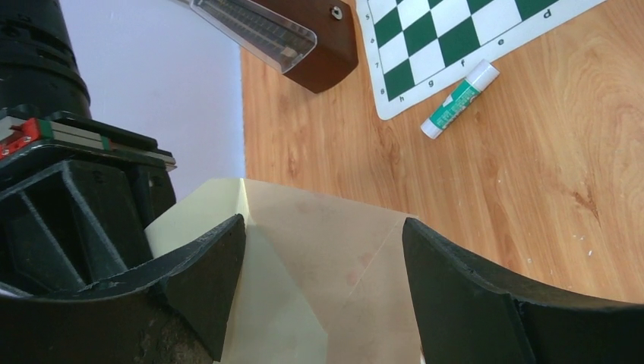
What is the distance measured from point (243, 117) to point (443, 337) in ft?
2.093

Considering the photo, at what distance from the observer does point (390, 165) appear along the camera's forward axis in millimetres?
376

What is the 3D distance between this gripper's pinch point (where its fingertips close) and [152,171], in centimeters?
8.3

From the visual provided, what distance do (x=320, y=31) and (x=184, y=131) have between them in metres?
0.345

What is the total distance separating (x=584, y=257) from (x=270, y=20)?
0.375 m

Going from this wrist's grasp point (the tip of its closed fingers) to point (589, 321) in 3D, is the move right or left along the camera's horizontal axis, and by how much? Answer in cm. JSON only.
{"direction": "right", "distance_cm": 3.9}

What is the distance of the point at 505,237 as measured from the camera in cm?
27.6

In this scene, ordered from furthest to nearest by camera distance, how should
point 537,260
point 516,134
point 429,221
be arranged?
point 429,221 → point 516,134 → point 537,260

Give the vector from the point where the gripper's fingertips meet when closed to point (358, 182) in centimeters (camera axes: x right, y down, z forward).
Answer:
(4.0, -2.1, 26.1)

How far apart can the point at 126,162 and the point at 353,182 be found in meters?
0.303

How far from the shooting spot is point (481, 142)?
0.300 meters

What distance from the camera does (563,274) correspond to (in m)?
0.242

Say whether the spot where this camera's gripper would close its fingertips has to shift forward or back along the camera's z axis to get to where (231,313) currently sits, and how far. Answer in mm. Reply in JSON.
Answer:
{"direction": "back", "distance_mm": 24}

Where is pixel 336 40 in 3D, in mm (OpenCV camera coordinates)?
(10, -183, 414)

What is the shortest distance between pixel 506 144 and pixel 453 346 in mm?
238

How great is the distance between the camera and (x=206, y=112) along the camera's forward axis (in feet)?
2.140

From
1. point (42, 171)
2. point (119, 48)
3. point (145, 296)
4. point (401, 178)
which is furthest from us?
point (119, 48)

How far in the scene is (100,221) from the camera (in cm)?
11.5

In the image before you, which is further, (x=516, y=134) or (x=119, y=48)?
(x=119, y=48)

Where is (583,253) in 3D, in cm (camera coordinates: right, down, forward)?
(18.5, 5.0, 23.5)

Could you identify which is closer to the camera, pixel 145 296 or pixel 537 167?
pixel 145 296

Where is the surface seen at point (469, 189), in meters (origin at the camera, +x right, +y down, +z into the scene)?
(0.131, 0.004, 0.303)

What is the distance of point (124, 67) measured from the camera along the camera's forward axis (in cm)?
57.5

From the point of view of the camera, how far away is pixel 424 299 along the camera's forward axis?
4.66 inches

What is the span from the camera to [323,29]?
406 millimetres

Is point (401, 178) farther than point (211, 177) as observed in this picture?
No

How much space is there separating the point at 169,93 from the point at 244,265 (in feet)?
1.921
